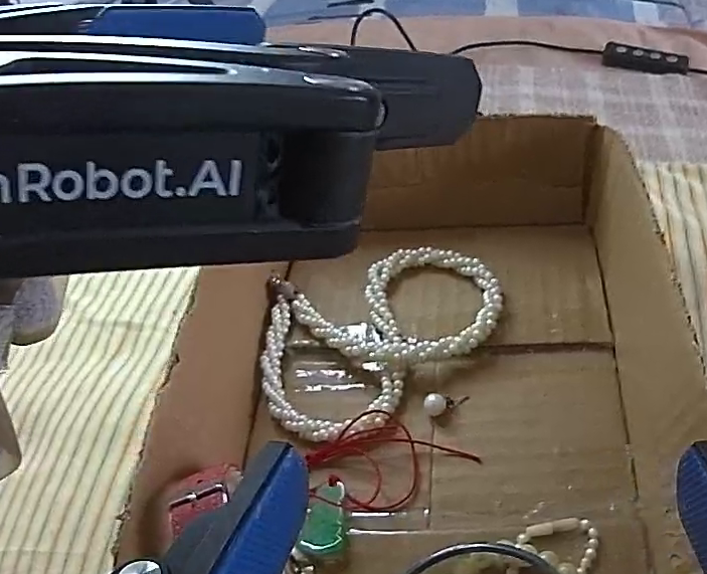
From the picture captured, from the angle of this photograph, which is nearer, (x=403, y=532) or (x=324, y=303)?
(x=403, y=532)

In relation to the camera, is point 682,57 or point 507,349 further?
point 682,57

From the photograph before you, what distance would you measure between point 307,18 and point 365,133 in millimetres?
623

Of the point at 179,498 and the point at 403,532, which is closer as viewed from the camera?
the point at 179,498

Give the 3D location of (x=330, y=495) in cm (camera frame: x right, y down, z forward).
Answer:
(-1.1, 7.8, 22.5)

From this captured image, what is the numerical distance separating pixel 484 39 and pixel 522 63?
5.7cm

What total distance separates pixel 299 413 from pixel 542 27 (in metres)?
0.409

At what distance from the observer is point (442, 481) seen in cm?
22.4

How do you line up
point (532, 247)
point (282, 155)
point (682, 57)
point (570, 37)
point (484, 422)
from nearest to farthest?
point (282, 155) < point (484, 422) < point (532, 247) < point (682, 57) < point (570, 37)

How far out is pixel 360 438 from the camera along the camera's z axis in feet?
0.785

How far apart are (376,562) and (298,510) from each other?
11.2 centimetres

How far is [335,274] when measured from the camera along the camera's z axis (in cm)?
30.5

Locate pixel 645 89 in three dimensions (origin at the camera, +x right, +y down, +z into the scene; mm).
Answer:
(206, -145, 396)

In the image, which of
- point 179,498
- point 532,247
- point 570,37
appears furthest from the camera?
point 570,37

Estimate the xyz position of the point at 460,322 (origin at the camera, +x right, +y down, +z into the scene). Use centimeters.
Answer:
(4.7, 1.6, 27.0)

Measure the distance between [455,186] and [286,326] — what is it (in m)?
0.107

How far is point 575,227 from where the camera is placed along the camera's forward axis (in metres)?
0.296

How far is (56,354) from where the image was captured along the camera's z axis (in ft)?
1.030

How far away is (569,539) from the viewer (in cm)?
19.2

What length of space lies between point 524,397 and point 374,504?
0.074 metres

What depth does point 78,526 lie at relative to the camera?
0.784 ft

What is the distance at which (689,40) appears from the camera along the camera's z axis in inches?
18.22

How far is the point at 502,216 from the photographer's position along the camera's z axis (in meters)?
0.305
